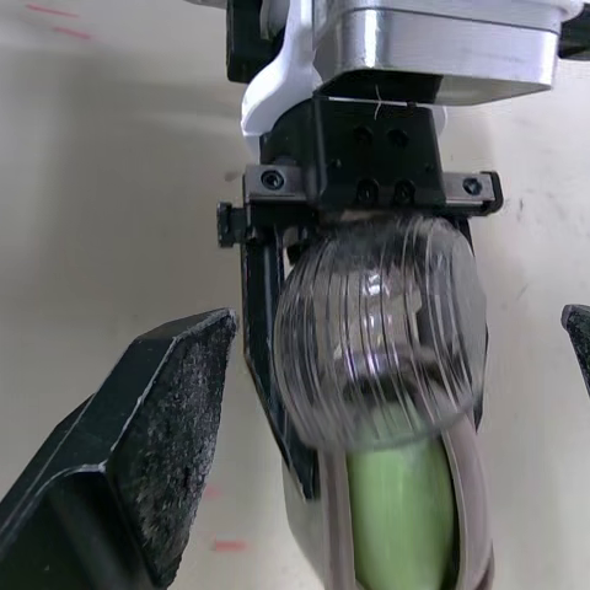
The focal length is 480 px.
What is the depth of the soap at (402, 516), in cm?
10.1
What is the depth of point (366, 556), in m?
0.098
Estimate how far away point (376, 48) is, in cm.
8.5
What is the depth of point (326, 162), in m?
0.113
